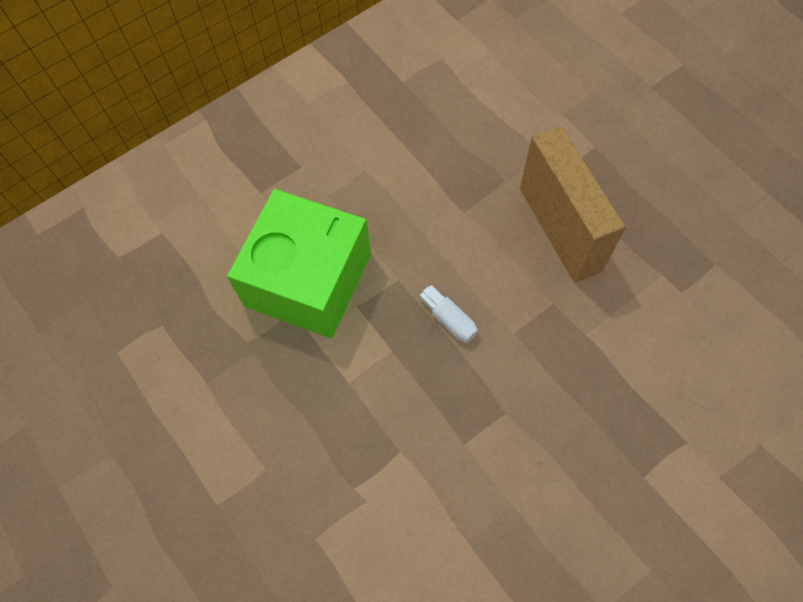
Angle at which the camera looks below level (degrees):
66
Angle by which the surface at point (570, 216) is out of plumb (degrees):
0
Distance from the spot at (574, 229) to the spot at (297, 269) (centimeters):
19.1
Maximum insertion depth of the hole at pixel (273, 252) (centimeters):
0.5
